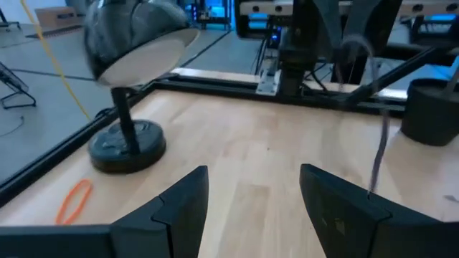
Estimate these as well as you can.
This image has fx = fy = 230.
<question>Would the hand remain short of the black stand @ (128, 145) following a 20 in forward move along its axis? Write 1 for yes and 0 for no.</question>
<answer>0</answer>
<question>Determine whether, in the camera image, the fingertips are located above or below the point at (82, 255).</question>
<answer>Above.</answer>
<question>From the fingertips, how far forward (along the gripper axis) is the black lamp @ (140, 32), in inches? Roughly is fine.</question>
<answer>About 6 in.</answer>
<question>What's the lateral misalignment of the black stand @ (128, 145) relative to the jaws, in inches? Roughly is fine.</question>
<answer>7 in left.</answer>
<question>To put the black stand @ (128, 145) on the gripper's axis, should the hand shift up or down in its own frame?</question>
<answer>Down.</answer>
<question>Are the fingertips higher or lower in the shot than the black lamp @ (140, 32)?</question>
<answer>Lower.</answer>
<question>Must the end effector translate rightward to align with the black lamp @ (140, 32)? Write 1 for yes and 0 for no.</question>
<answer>0</answer>
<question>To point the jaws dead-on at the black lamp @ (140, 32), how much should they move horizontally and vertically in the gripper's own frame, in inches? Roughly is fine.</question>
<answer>4 in left / 3 in up.</answer>
